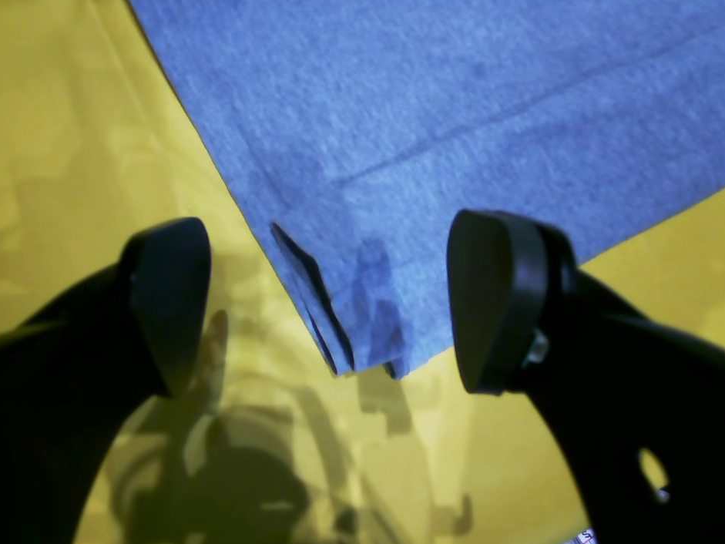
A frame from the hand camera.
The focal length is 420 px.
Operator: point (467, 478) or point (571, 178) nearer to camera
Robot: point (467, 478)
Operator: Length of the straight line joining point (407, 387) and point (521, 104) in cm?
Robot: 17
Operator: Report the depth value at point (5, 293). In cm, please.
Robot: 20
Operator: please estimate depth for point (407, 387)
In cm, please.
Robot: 21
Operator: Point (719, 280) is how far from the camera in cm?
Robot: 25
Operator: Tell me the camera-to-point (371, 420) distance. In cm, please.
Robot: 20
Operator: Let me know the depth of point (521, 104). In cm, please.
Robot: 24
